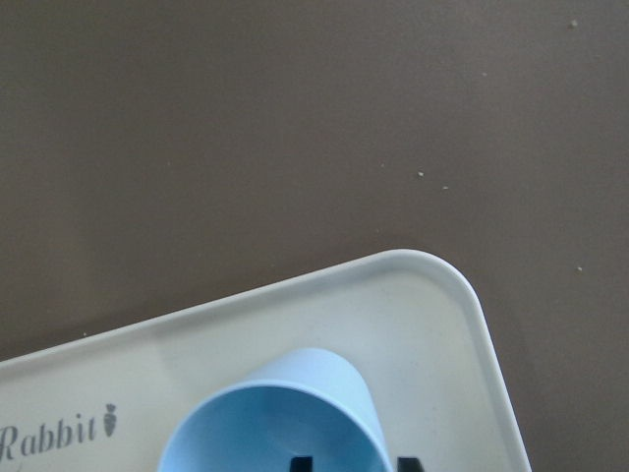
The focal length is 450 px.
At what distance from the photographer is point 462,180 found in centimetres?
21.5

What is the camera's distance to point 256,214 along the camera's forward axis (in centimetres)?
23.0

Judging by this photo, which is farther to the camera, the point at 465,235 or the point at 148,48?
the point at 148,48

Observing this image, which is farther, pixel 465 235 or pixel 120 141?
pixel 120 141

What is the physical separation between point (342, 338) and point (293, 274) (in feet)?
0.129

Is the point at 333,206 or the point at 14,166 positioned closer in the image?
the point at 333,206

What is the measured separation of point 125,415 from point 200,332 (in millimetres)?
61

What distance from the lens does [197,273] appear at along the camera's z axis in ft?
0.767

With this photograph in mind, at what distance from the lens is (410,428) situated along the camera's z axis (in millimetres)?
216

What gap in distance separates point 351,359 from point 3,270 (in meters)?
0.197

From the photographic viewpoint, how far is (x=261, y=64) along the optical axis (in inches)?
9.04

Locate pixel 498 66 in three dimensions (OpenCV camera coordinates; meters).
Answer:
(0.086, -0.079, 0.212)

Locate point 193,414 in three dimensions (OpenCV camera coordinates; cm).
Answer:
(-5.3, 7.8, 19.8)

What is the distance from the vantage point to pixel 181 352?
0.765 ft

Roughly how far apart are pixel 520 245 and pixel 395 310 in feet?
0.213

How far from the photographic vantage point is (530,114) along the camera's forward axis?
210 millimetres

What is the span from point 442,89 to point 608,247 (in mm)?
104

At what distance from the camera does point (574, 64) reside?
0.208 m

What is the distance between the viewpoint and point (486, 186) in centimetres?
21.3

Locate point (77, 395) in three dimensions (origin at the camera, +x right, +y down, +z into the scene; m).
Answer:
(-0.127, 0.086, 0.242)

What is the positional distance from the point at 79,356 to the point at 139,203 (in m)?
0.087
